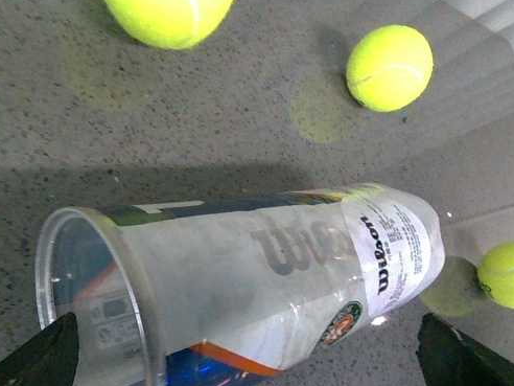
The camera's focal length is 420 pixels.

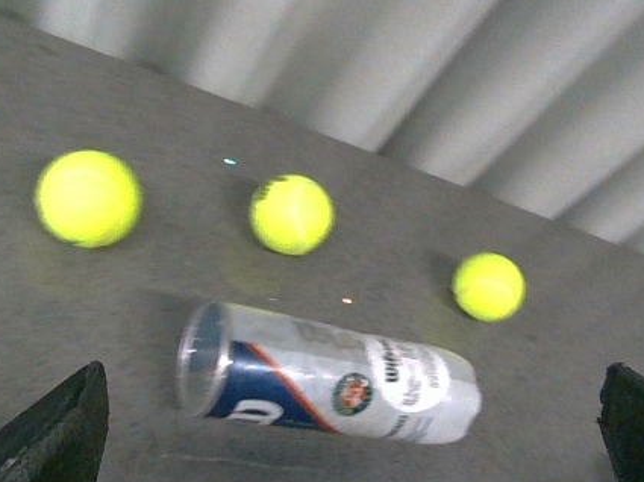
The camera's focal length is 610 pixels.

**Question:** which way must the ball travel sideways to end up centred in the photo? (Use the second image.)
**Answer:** right

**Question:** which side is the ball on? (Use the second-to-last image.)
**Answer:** right

